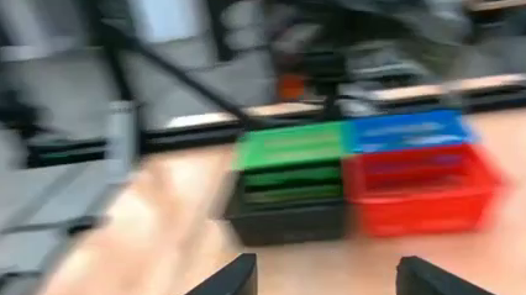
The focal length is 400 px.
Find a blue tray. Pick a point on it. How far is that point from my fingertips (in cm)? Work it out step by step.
Where the fingertips would meet: at (325, 270), depth ≈ 10.9 cm
Blue tray: at (425, 130), depth ≈ 51.9 cm
Ahead = object depth − fingertip depth = 51.9 − 10.9 = 41.0 cm
Right of the fingertips ≈ 16.9 cm
Down from the fingertips ≈ -11.2 cm
Distance = √(ahead² + right² + down²) = √(41.0² + 16.9² + (-11.2)²) = 45.7 cm
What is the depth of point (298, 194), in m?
0.519
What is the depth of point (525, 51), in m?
3.072
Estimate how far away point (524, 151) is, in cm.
54.9
